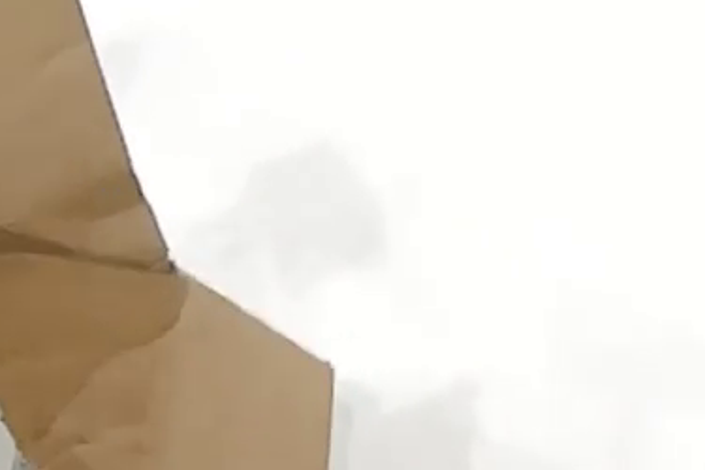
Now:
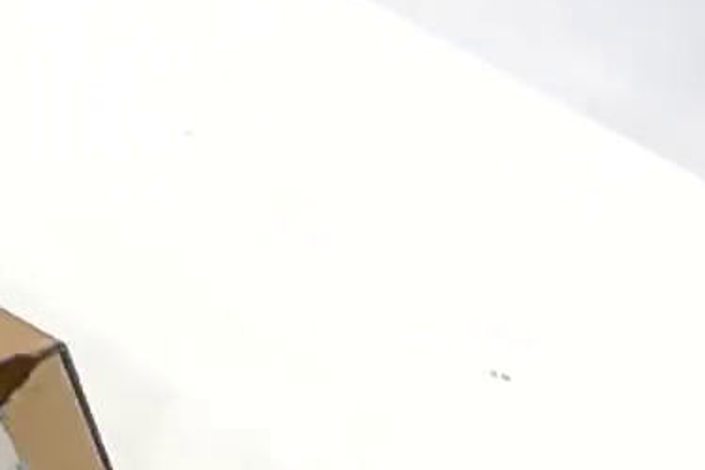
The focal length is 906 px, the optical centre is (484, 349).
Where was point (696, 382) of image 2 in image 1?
out of view
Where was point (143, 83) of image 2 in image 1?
out of view
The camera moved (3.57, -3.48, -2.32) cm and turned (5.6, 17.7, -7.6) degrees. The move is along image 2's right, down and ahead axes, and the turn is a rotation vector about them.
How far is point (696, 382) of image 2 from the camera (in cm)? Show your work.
Same point in image 1: out of view, so can't triangulate
Depth ≈ 32.1 cm
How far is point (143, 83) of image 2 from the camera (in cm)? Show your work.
Same point in image 1: out of view, so can't triangulate
Depth ≈ 40.2 cm
